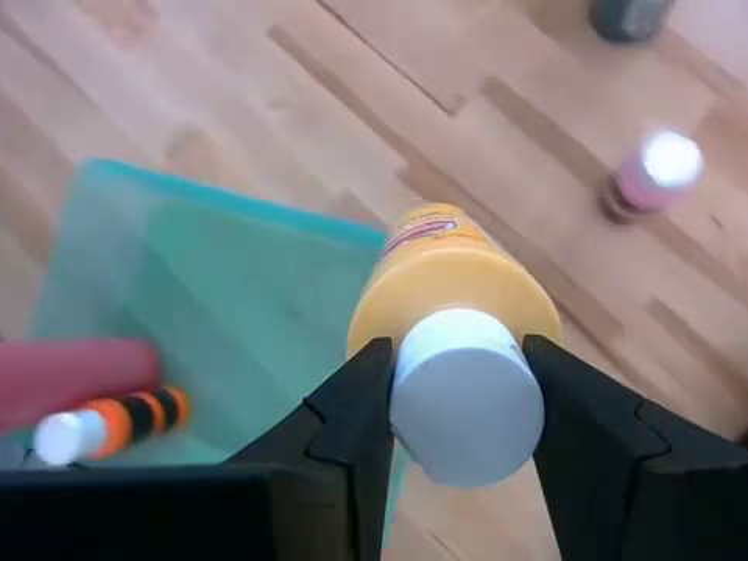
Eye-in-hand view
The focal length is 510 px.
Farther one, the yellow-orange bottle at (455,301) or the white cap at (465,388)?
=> yellow-orange bottle
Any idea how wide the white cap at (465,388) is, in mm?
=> 25
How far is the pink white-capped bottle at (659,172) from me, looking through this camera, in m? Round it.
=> 0.24
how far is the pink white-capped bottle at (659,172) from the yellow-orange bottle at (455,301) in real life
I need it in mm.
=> 178
